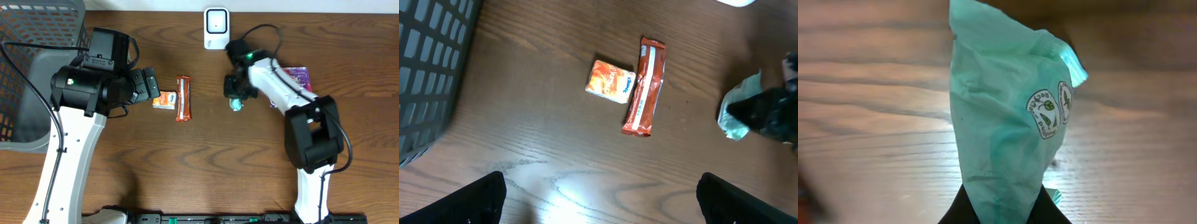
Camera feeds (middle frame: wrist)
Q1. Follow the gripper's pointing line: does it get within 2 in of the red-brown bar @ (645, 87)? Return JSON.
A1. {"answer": false}

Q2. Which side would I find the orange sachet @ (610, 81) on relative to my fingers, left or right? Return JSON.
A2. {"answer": "right"}

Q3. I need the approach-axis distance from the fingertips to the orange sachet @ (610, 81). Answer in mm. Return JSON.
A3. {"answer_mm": 251}

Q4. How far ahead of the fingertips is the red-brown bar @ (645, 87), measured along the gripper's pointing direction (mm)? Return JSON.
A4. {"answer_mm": 259}

